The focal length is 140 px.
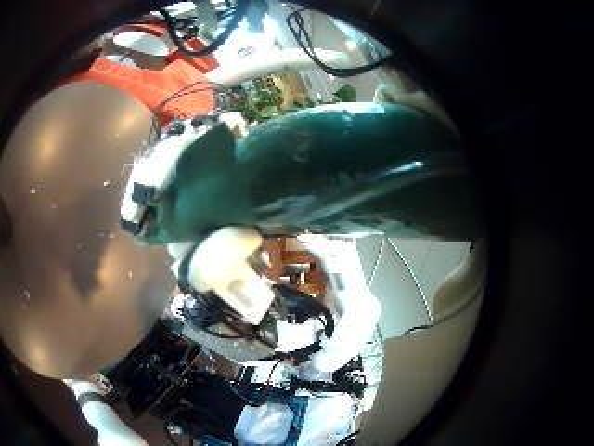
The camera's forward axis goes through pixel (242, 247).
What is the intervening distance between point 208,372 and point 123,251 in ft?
2.430

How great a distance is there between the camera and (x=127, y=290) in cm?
30.5

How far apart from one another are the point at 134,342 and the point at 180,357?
0.178 metres

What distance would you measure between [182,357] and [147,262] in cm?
34.8

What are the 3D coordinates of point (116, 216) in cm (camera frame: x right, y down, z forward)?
(-33.9, -8.5, 29.1)

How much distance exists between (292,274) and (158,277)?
6543mm

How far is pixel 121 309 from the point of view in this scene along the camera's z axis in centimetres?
27.8

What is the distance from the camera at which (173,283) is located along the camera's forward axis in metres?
0.460

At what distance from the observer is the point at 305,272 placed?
614.7 centimetres

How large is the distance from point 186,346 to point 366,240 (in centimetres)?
378.5

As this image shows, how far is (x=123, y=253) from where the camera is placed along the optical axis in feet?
1.012

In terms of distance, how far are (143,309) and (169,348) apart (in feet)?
0.755

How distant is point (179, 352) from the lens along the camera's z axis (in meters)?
0.419

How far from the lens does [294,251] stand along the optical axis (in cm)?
638.7

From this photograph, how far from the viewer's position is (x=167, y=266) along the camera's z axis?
450mm

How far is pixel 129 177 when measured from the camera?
321 millimetres

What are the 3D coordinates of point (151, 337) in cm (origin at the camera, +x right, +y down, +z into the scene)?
(-32.1, 32.2, 38.7)

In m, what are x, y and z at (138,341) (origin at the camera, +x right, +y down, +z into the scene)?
(-0.300, 0.274, 0.296)
